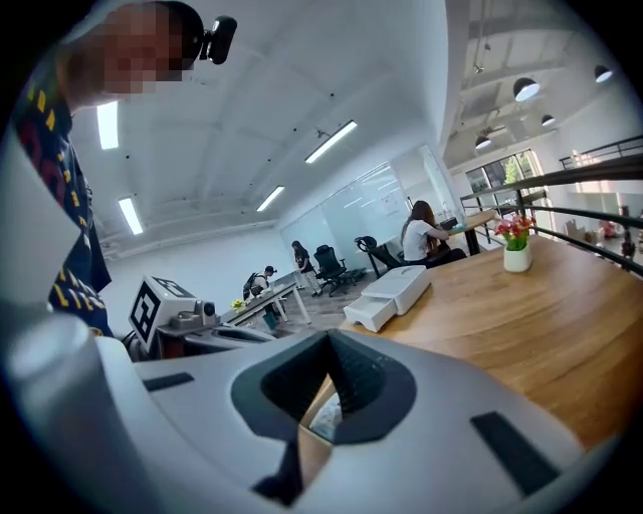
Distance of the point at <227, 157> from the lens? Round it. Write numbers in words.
two hundred sixty-four centimetres
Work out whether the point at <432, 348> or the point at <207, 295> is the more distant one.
the point at <207, 295>
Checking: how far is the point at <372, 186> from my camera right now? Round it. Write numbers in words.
three hundred thirty-seven centimetres
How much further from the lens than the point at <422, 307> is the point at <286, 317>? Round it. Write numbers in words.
two hundred sixty-two centimetres
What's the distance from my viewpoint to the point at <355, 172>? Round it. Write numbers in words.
three hundred forty-four centimetres
